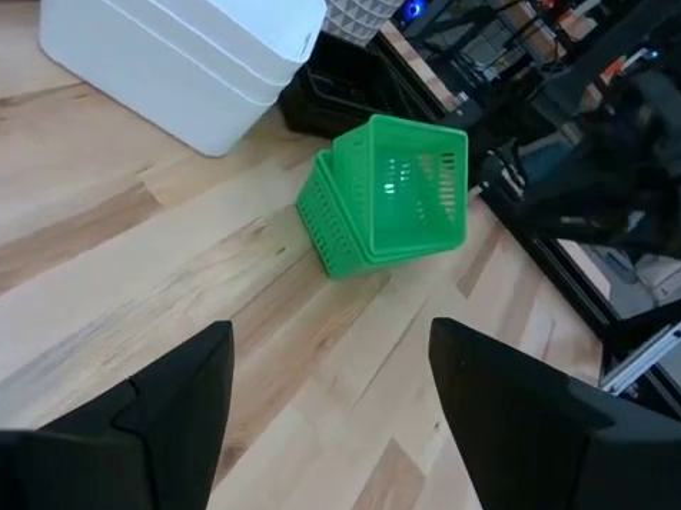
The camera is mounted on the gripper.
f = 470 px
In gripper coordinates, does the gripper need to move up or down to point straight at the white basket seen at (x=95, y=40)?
It's up in the gripper's frame.
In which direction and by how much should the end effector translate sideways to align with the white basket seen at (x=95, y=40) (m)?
0.159m to the left, more or less.
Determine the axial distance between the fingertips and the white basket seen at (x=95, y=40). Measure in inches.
The white basket seen at (x=95, y=40) is 11.4in ahead.
